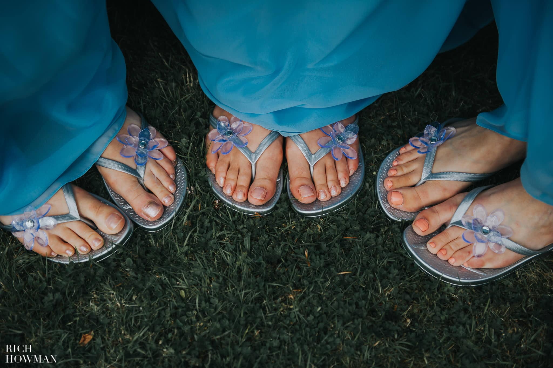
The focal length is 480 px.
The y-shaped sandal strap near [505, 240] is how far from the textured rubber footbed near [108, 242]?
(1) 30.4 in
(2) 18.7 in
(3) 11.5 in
2
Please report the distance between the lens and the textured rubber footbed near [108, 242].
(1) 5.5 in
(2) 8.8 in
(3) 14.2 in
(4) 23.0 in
4
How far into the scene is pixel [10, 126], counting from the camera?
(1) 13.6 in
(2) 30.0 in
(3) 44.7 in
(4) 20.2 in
4
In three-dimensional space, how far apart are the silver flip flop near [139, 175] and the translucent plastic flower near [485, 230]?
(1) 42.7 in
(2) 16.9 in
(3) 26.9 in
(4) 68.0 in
2
